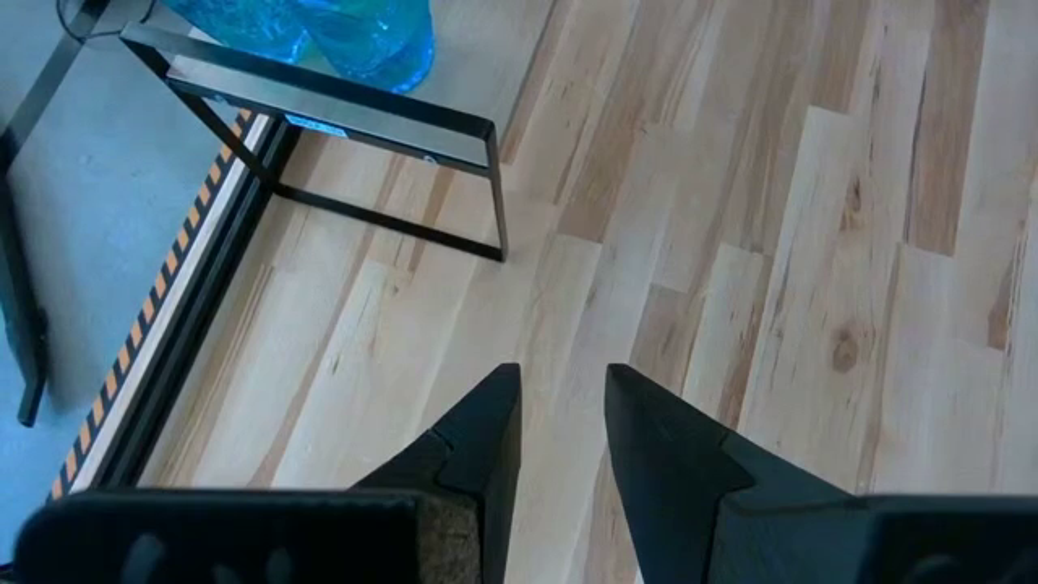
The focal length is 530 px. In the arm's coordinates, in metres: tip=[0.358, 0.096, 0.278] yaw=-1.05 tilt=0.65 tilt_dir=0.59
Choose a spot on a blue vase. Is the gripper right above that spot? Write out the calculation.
Blue vase: pixel (368, 33)
Going straight down, the gripper lands at: (559, 439)
Gap right in the image ≈ -0.085 m
Gap up in the image ≈ 0.172 m
Image right, in the arm's axes = (cos(yaw), sin(yaw)) = (cos(-1.05), sin(-1.05)) = (0.498, -0.867)
Image up, in the arm's axes = (-sin(yaw), cos(yaw)) = (0.867, 0.498)
Move = gap right * image right + gap up * image up = -0.085 * (0.498, -0.867) + 0.172 * (0.867, 0.498) = (0.107, 0.159) m
Goal = tip + move = (0.358, 0.096) + (0.107, 0.159) = (0.465, 0.255) m
Length of the move = sqrt(0.107^2 + 0.159^2) = 0.192 m
Lined up (within 0.02 m)? 0.192 >= 0.02, so no
